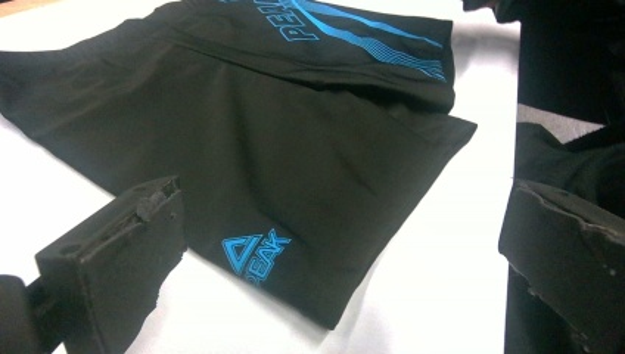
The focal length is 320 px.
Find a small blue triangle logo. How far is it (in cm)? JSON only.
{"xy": [254, 255], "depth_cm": 15.8}
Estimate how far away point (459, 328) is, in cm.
15.3
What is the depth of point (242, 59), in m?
0.29
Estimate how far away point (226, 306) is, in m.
0.15
